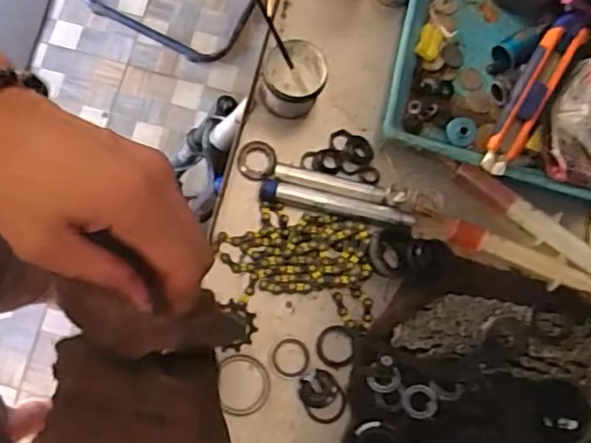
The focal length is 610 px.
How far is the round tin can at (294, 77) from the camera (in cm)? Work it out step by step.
Edges: (292, 39), (292, 119)
Physical span ~ 7.1 cm
Apparent span = 119 - 39 = 80 px
Distance = focal length * physical span / apparent span = 610 * 7.1 / 80 = 54.1 cm
